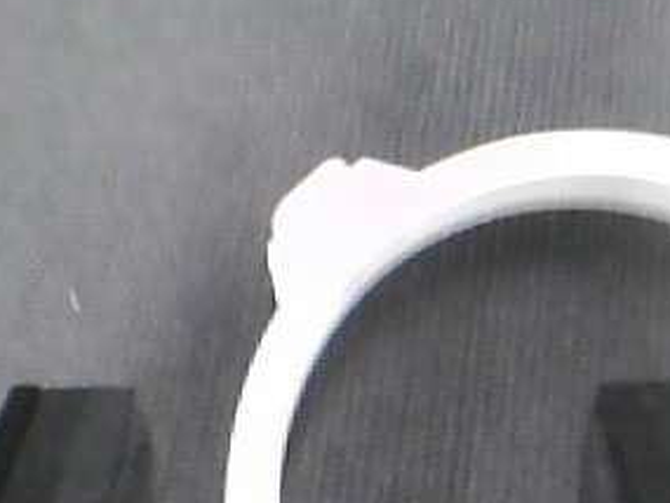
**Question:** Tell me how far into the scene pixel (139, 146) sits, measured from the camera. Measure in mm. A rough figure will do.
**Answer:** 228 millimeters

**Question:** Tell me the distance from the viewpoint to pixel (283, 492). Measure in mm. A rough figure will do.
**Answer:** 209 millimeters

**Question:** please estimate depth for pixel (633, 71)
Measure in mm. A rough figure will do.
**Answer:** 222 millimeters

